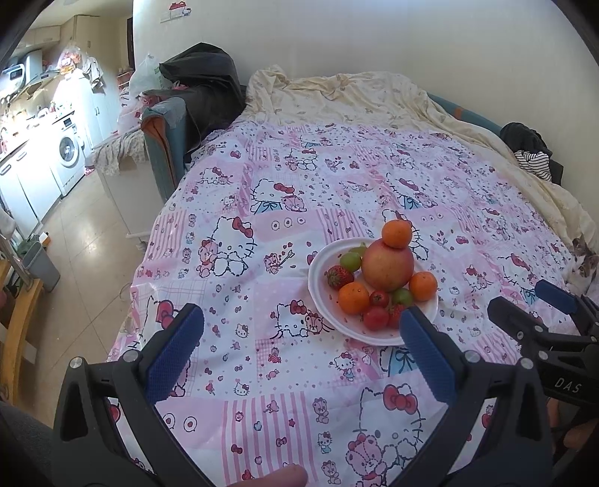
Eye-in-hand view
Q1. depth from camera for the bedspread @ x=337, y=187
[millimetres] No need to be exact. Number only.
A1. 515

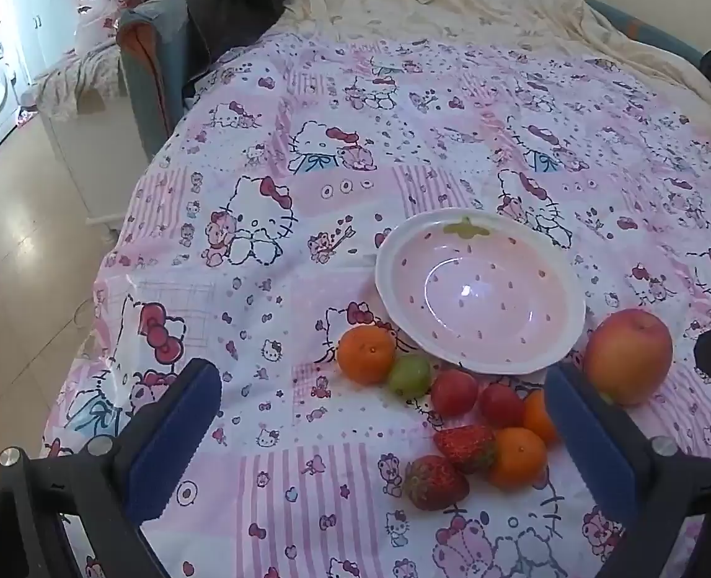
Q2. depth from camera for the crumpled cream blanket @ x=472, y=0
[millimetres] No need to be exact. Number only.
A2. 1075

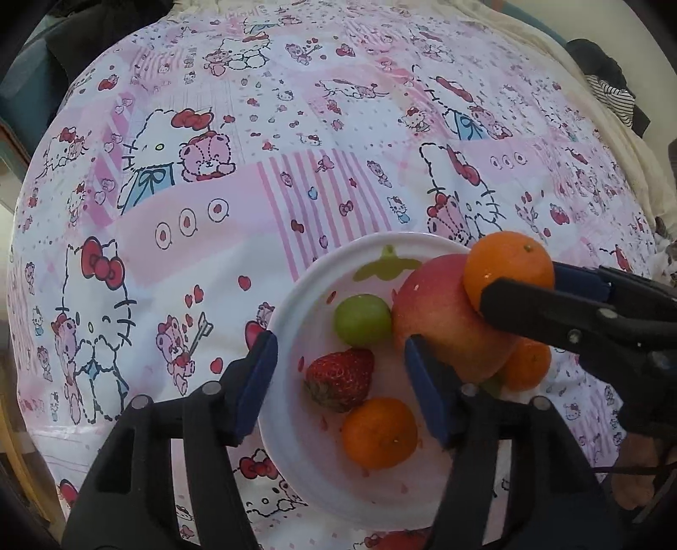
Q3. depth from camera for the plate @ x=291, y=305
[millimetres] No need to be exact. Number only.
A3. 141

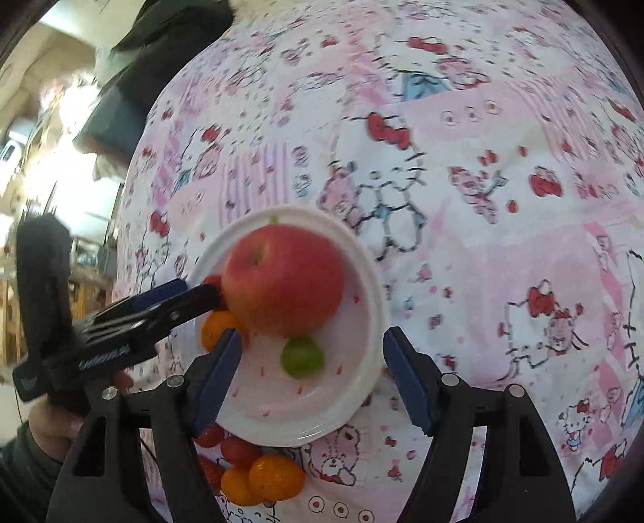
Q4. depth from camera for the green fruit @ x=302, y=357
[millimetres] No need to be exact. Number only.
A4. 161

